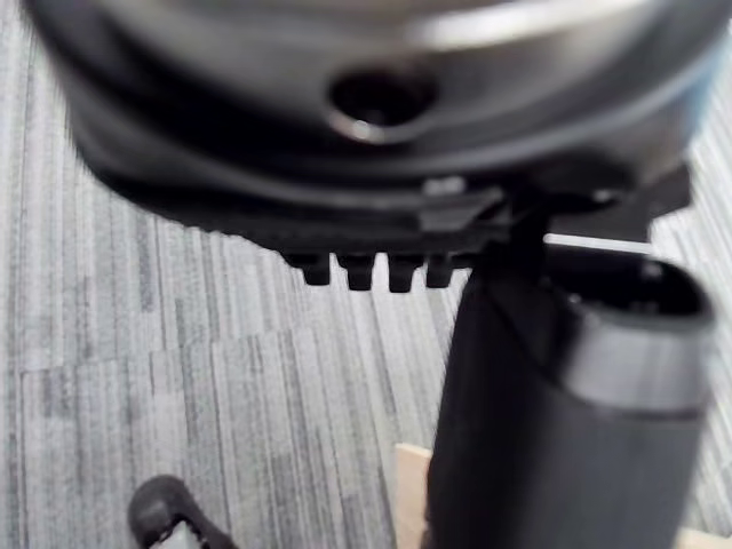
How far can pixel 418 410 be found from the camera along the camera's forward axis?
545 mm

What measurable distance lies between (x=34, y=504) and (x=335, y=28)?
0.528 m

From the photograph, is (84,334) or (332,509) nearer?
(84,334)

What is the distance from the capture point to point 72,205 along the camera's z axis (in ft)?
1.378

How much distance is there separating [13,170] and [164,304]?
0.239 m

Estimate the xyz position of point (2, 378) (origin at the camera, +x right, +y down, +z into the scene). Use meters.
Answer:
(-0.407, 0.085, 0.357)

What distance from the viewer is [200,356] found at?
44.3 centimetres

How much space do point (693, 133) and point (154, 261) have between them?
0.523 meters

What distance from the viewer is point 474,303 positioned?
0.187ft

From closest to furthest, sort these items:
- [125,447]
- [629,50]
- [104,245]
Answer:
[629,50] → [125,447] → [104,245]

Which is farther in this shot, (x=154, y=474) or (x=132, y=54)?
(x=154, y=474)

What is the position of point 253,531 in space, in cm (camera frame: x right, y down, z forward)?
(-15.8, 28.6, 41.9)

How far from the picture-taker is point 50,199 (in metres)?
0.412

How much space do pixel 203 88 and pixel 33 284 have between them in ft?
1.681

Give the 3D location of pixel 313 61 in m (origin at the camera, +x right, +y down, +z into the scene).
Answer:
(-0.008, -0.027, 0.039)

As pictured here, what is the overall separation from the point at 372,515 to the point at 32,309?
0.491 m

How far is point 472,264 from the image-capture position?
66 mm

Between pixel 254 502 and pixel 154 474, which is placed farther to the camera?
pixel 254 502

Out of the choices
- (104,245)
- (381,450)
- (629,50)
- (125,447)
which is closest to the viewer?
(629,50)

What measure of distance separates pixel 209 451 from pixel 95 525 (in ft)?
0.408

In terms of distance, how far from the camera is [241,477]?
1.405ft

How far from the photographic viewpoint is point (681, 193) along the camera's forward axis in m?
0.049

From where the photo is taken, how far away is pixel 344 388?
20.03 inches
